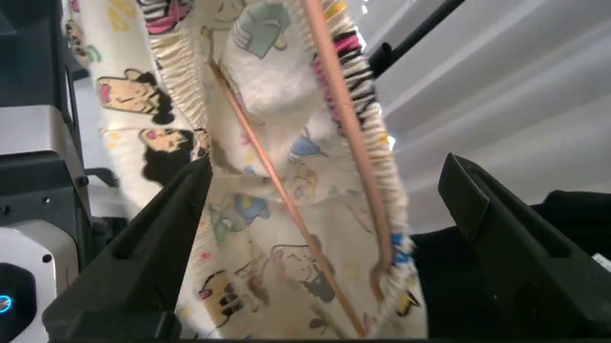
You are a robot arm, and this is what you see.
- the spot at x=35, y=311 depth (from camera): 0.27 m
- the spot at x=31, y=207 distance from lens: 0.31 m
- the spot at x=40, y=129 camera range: 0.30 m
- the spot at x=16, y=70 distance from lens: 0.32 m
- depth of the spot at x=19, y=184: 0.31 m
